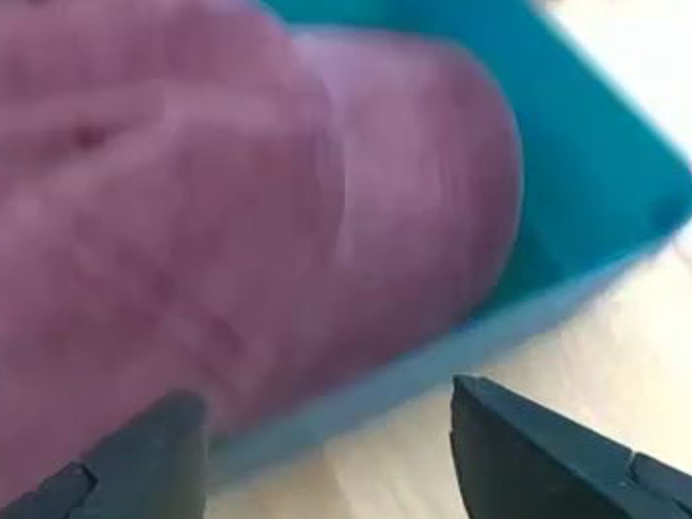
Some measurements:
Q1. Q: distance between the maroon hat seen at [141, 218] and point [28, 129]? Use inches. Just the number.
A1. 1.2

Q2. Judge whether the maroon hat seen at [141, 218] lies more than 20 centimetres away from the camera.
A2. no

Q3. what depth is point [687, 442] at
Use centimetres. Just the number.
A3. 20.7

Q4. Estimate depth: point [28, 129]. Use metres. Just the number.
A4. 0.128

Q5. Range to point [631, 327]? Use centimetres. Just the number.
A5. 22.4

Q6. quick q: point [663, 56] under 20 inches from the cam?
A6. yes

